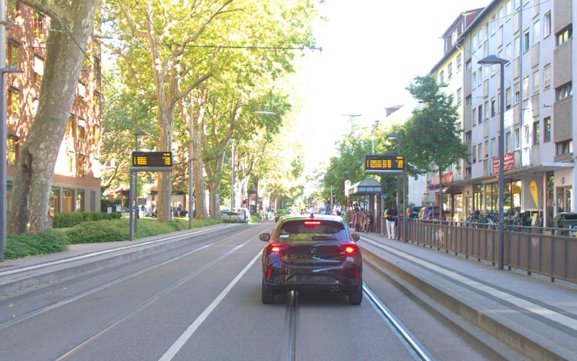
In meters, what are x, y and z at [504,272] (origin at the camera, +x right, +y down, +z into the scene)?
(4.42, 1.79, 15.58)

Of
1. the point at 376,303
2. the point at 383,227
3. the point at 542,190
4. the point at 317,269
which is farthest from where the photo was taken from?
the point at 542,190

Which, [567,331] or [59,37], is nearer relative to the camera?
[567,331]

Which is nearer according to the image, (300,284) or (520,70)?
(300,284)

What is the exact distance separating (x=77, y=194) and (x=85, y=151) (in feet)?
15.1

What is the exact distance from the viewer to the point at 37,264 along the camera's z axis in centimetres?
1717

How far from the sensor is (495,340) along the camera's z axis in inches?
324

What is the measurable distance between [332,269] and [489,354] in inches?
170

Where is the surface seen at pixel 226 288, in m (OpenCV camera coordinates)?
(-1.21, 2.02, 14.99)

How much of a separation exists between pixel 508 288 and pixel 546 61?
109ft

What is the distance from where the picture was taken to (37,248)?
21.1 meters

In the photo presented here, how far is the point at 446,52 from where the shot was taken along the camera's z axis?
244ft

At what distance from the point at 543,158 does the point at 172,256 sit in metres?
25.1

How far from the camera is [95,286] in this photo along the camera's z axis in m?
15.7

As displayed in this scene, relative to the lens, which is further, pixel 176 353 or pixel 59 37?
pixel 59 37

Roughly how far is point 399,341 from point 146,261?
47.9ft

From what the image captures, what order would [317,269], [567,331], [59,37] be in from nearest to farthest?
[567,331], [317,269], [59,37]

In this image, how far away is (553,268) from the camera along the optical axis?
1395 cm

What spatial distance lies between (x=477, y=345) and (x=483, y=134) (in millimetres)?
50255

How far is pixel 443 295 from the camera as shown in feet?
38.9

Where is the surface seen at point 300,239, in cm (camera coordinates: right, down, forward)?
(19, 90, 1219)

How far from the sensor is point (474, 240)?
20.2 m

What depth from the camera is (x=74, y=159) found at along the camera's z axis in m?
66.3
